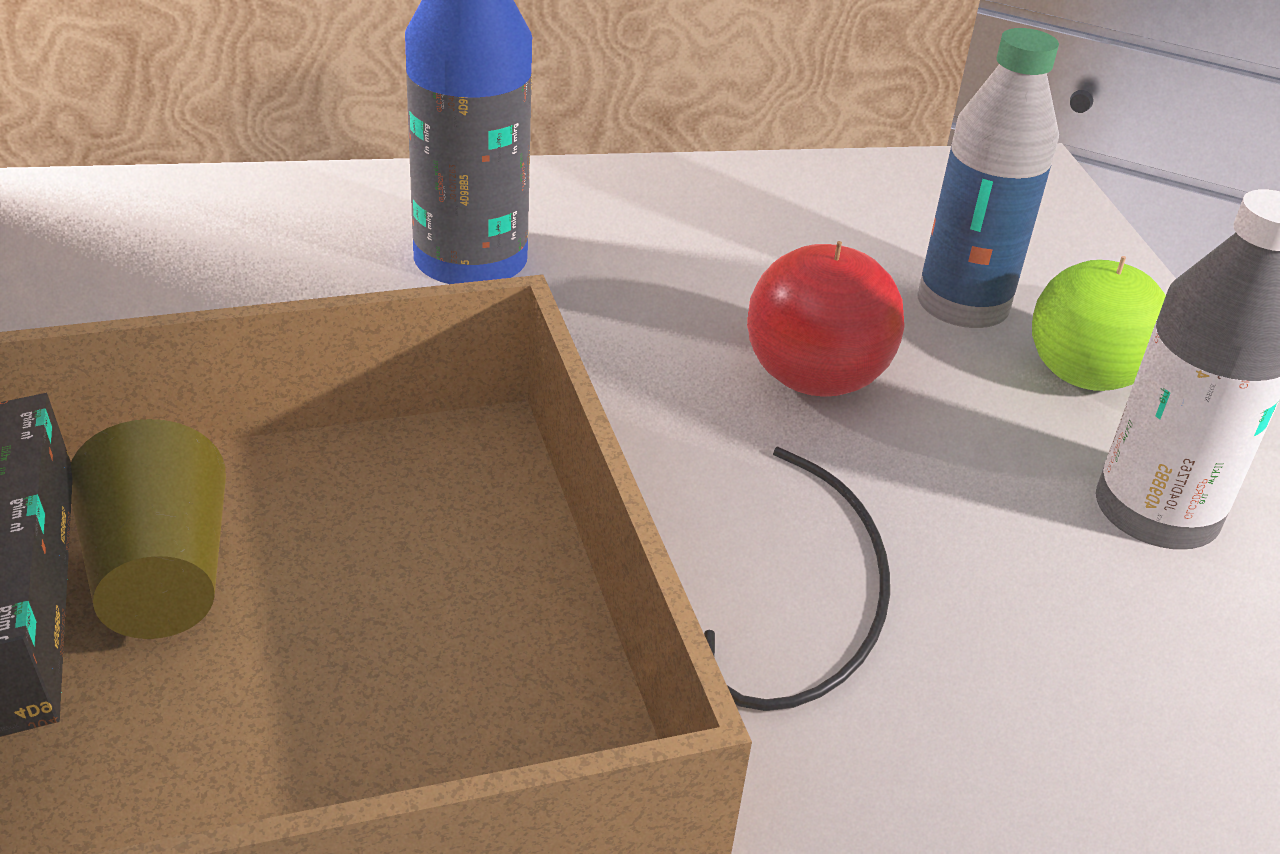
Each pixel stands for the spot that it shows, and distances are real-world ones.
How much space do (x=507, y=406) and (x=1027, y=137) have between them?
31.3cm

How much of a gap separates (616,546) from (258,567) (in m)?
0.166

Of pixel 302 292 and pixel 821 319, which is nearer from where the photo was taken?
pixel 821 319

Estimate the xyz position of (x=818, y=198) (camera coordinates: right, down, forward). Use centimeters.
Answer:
(11.9, -15.2, 93.7)

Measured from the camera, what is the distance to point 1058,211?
3.103 ft

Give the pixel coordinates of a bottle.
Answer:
(1201, 390)

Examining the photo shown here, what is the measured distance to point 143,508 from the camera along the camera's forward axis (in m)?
0.573

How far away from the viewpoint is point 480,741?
0.568 meters

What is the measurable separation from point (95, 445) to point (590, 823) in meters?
0.274

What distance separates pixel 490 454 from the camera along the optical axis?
70.6 cm

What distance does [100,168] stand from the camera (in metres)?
0.904

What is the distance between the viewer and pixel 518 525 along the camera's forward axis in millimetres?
668

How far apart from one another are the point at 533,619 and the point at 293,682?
0.346ft

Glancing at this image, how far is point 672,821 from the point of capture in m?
0.503

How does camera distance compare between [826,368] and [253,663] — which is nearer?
[253,663]

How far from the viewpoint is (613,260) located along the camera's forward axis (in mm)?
860

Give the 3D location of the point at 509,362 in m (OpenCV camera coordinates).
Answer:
(-0.067, -0.033, 0.723)

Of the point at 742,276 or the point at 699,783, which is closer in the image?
the point at 699,783
